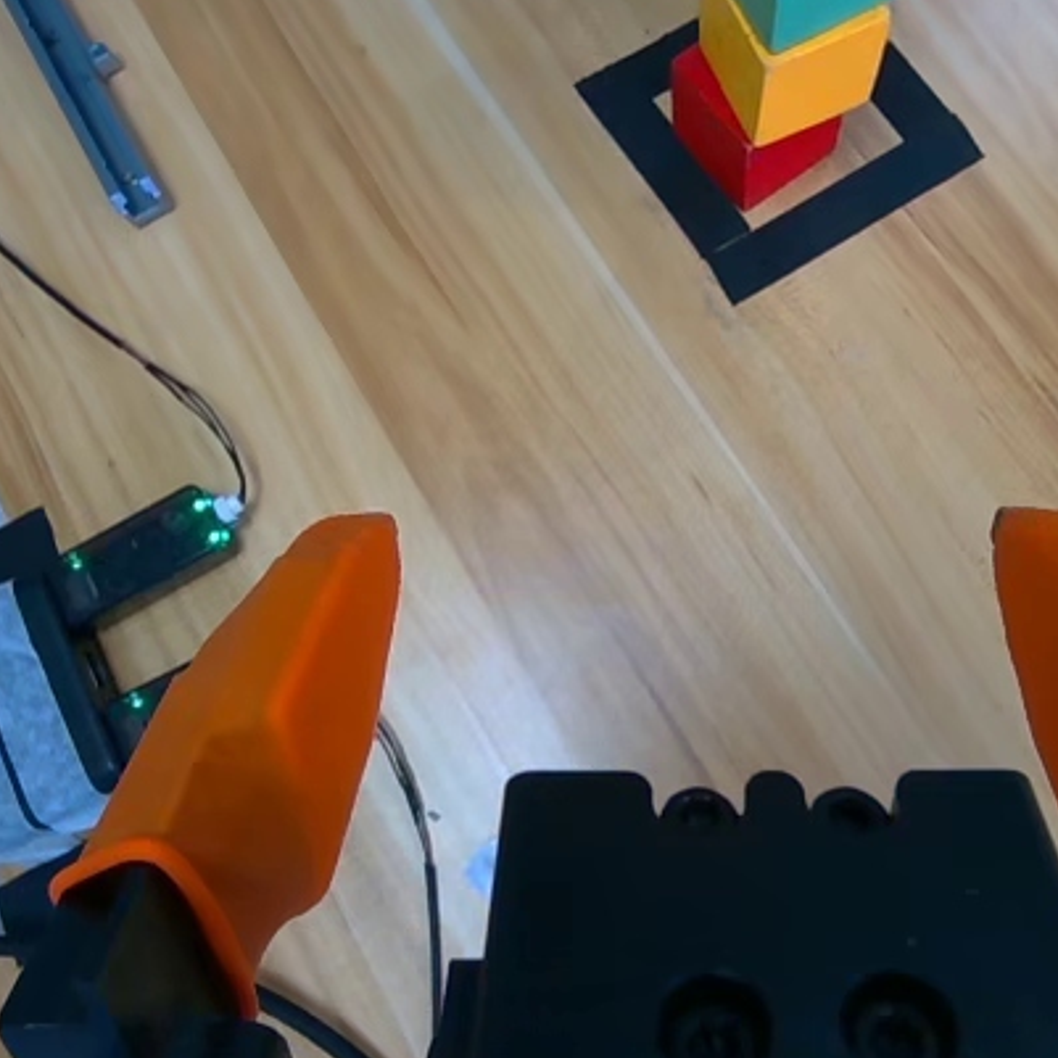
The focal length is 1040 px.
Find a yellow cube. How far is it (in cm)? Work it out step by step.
Location: (811, 83)
Endpoints: (702, 47), (871, 87)
Apparent span = √((871 − 702)² + (87 − 47)²) = 174 px
Real span ≈ 5.1 cm
Depth = focal length × real span ÷ apparent span = 1040 × 5.1 ÷ 174 = 30.5 cm
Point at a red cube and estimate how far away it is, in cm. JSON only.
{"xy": [747, 170], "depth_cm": 32.7}
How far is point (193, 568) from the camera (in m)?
0.32
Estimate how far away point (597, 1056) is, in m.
0.07
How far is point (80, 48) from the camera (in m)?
0.36
